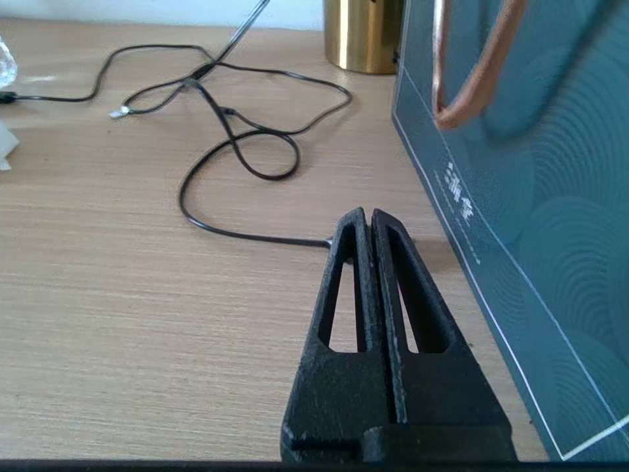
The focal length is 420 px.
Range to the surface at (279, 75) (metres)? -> Looks like 0.477 metres.
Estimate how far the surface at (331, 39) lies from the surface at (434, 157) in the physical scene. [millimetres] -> Around 251 millimetres.
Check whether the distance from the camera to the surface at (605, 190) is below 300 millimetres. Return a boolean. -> true
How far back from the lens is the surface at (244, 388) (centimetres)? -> 23.3 centimetres, roughly.
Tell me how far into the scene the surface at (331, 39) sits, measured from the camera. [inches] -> The depth is 18.9 inches.
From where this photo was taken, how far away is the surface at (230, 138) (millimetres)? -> I'd say 390 millimetres.
